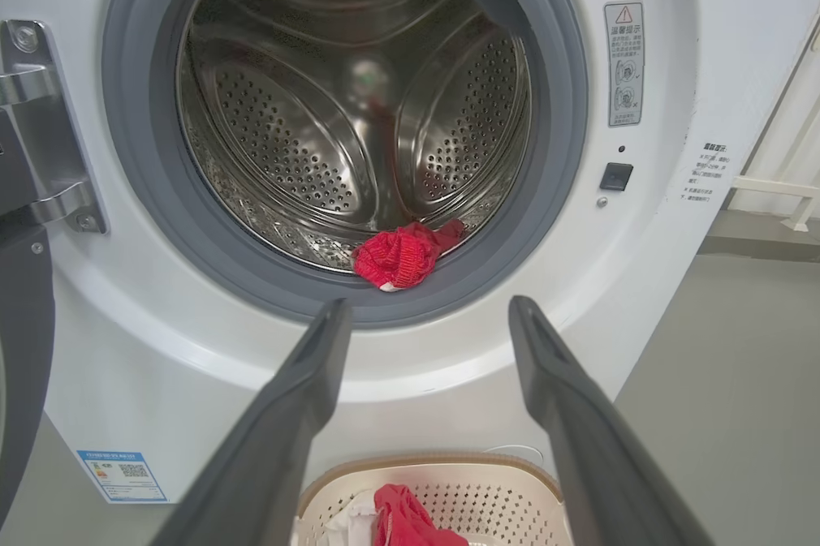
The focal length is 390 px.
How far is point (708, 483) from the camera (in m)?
0.621
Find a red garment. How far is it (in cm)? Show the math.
Pixel: (401, 258)
Opposite edges: (354, 272), (460, 240)
Size in pixels = sqrt((460 - 354)^2 + (272 - 240)^2) = 111 px
Real size: about 11.4 cm
Distance = focal length * real size / size in pixels = 390 * 11.4 / 111 = 40.1 cm
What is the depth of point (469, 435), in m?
0.461
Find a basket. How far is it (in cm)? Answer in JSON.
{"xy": [494, 481], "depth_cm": 47.0}
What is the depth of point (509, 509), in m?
0.484
